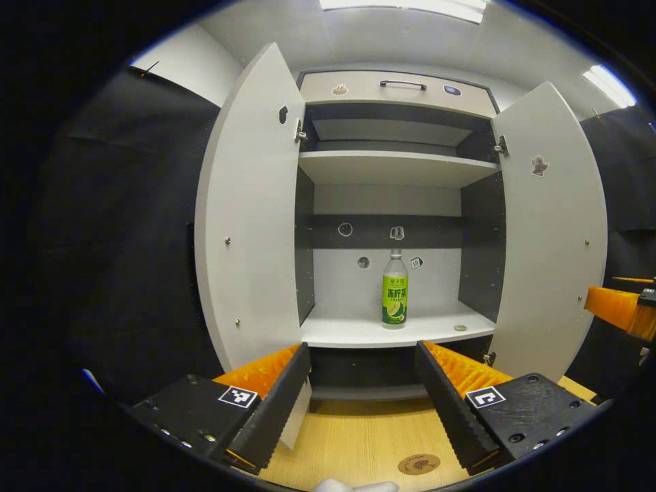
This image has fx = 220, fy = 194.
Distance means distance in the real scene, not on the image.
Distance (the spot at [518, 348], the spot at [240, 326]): 19.1 in
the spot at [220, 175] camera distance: 7.1 in
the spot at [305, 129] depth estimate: 17.3 in
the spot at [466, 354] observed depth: 18.5 in
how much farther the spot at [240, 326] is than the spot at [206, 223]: 1.7 in
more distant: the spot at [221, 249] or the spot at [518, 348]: The spot at [518, 348]
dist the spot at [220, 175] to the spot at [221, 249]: 3.1 in
